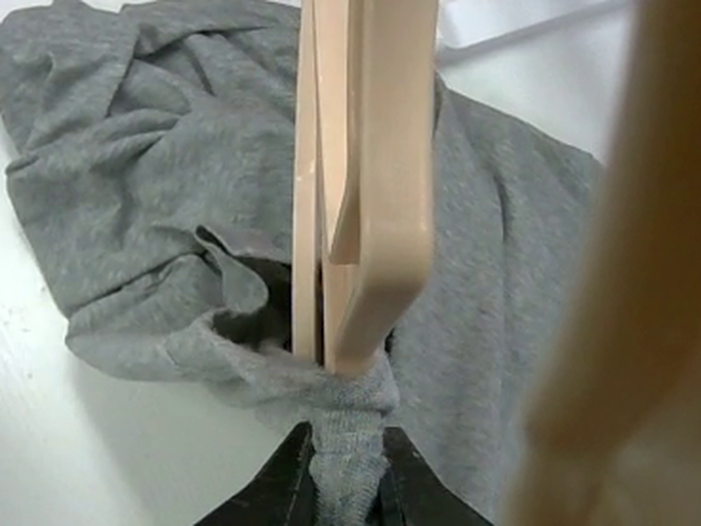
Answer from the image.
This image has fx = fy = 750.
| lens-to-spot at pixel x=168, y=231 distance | 392 mm |
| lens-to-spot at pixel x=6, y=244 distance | 422 mm |
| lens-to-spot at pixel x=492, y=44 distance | 458 mm |
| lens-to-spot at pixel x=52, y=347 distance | 416 mm |
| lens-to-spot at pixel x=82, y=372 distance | 416 mm |
